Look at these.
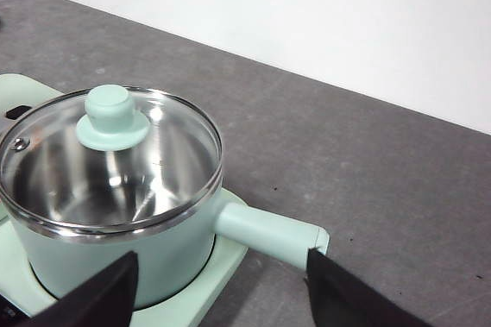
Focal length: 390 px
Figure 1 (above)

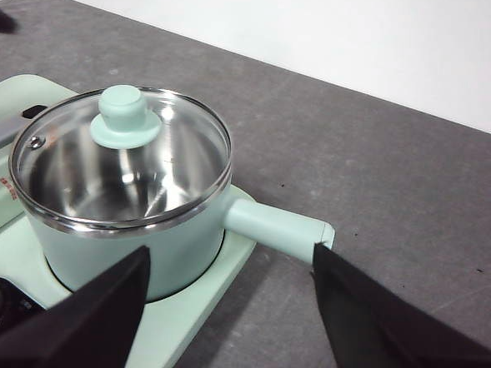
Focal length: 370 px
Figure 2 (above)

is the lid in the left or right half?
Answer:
Left.
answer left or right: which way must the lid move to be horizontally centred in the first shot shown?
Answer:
Right.
